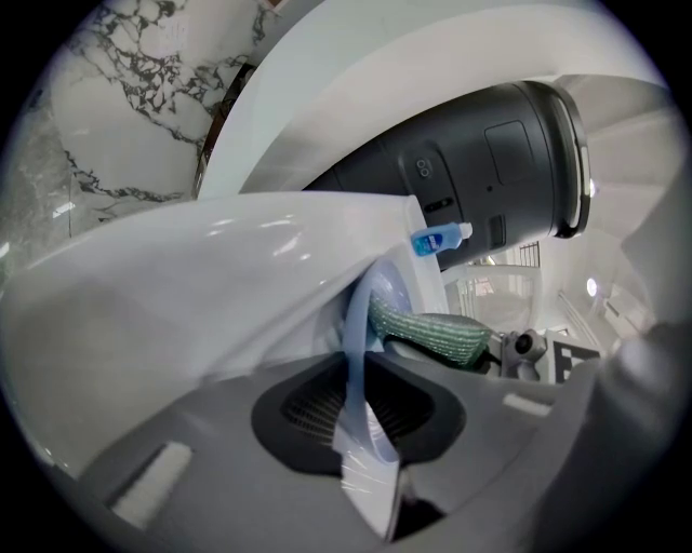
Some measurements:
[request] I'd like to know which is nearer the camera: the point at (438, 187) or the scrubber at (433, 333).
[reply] scrubber at (433, 333)
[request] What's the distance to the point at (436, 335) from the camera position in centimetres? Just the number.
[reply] 10.8
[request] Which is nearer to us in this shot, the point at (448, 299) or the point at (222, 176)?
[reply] point at (222, 176)
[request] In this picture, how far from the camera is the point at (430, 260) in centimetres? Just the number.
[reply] 35.1
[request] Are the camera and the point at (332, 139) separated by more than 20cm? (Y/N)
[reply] Y
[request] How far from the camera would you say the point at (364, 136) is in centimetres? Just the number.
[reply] 32.7
